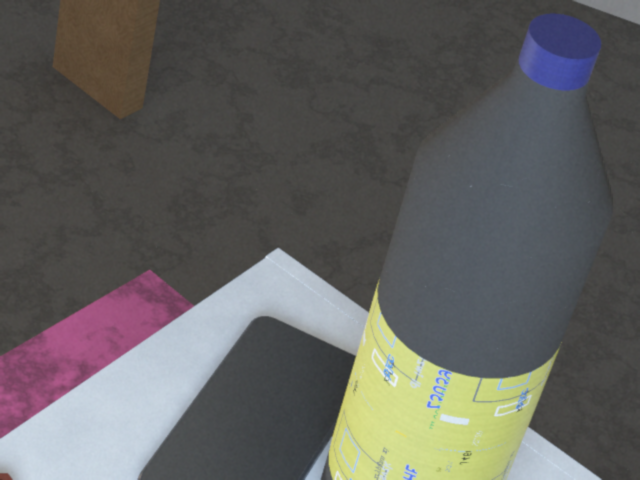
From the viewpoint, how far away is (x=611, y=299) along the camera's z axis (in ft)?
9.814

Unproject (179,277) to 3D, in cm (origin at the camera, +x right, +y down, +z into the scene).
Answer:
(-21.7, 5.8, 283.8)

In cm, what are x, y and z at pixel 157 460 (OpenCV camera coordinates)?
(-8.2, 11.2, 93.3)

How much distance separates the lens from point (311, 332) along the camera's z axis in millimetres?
1033

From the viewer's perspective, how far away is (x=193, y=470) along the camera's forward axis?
93.3 centimetres

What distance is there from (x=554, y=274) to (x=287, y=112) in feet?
7.975

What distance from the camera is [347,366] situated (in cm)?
100.7

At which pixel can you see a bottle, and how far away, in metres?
(481,274), 0.771 metres

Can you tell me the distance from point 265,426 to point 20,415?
2.315ft

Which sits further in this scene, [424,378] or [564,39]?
[424,378]

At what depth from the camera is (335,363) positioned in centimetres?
100.7

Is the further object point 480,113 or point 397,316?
point 397,316

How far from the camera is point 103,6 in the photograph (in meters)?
2.986

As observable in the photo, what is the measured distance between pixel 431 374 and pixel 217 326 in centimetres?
23.3

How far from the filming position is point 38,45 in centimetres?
319.3

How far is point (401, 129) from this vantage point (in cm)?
321.4

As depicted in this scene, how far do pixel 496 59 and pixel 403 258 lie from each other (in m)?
2.661

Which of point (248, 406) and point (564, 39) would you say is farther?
point (248, 406)
